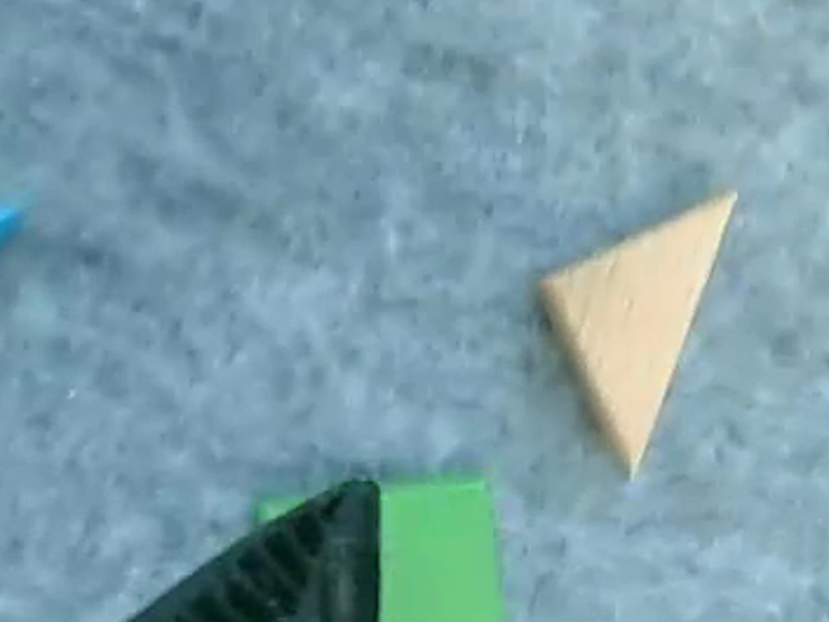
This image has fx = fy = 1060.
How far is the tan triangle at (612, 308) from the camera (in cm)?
16.9
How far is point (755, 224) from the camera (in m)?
0.177
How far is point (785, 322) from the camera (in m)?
0.178
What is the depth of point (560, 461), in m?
0.174
